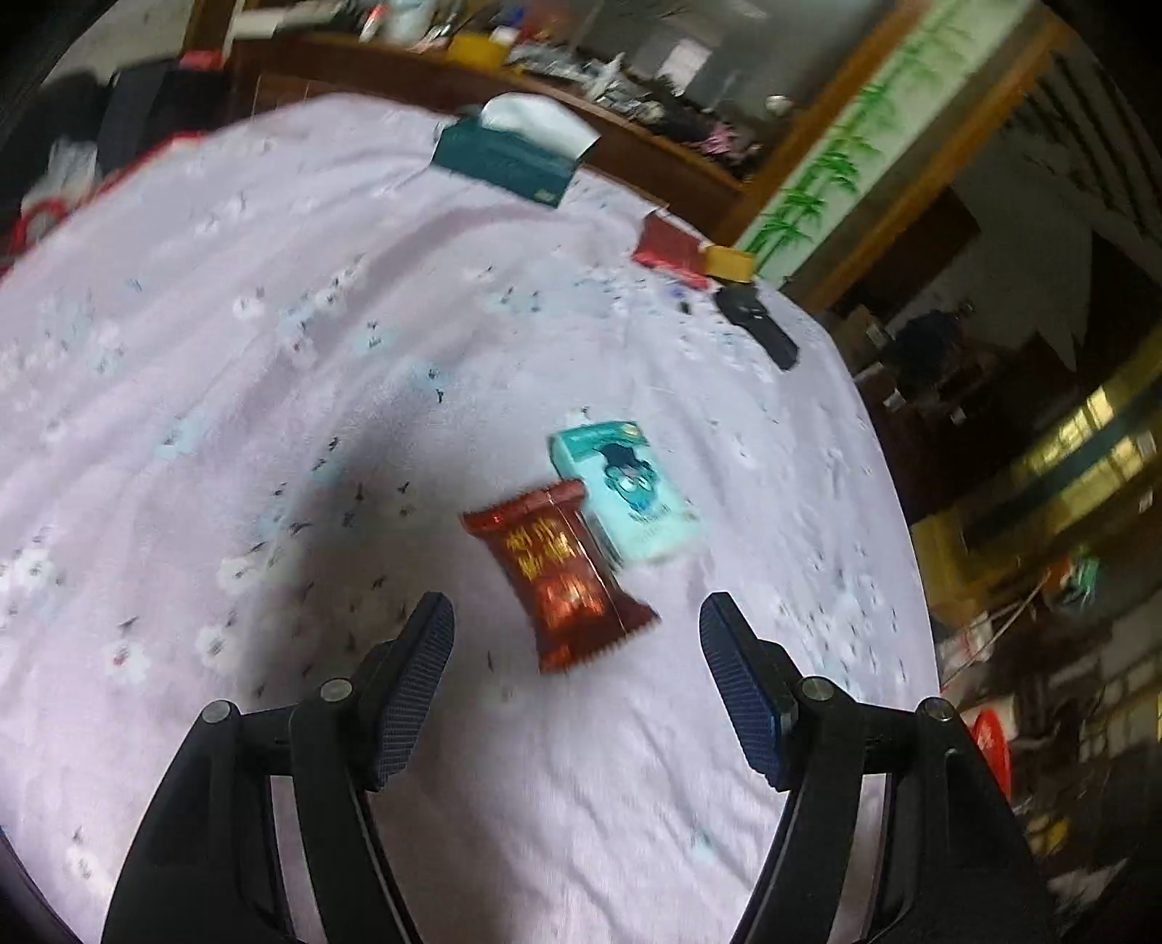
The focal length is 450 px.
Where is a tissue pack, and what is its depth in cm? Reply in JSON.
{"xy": [639, 519], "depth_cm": 20.6}
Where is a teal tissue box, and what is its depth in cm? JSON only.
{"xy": [502, 158], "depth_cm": 35.1}
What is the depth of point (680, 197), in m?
0.677
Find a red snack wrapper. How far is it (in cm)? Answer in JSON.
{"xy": [538, 536], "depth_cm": 17.4}
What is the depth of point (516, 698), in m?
0.158
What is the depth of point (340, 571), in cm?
15.1
